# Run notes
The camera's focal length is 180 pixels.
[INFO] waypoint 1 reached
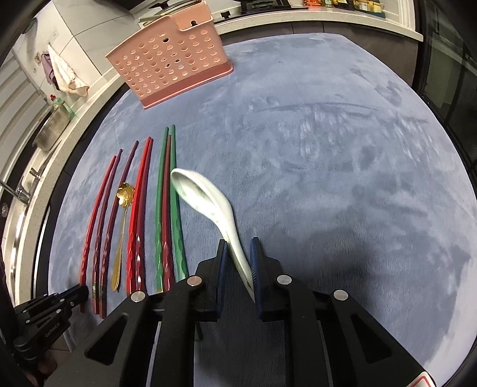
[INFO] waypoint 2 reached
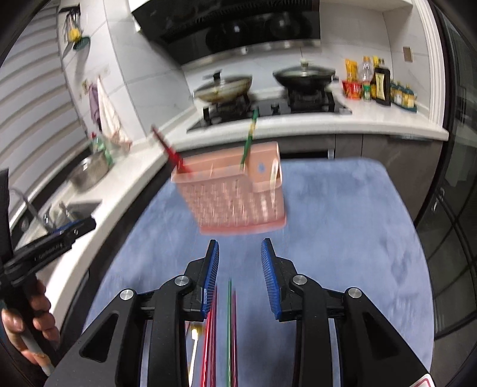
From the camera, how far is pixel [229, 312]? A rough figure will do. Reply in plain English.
Close to 25 cm.

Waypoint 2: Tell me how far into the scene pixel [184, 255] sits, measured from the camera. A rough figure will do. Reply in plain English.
Depth: 36 cm.

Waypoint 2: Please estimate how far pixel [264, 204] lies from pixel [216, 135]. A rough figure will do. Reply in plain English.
48 cm

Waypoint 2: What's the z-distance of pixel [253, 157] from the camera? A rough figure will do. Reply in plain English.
Roughly 32 cm from the viewpoint.

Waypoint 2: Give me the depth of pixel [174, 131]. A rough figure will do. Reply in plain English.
90 cm.

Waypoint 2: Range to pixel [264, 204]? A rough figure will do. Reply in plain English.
The camera is 32 cm from pixel [264, 204].

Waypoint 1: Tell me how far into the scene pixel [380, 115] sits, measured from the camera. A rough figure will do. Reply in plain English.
Maybe 14 cm.

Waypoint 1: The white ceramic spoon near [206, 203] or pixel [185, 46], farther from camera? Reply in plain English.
Pixel [185, 46] lies farther out.

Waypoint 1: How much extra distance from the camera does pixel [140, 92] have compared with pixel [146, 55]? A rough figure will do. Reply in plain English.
By about 7 cm.

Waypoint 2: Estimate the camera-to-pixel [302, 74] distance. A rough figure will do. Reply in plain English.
Estimated at 63 cm.

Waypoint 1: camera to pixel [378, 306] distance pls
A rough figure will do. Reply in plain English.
Roughly 8 cm.

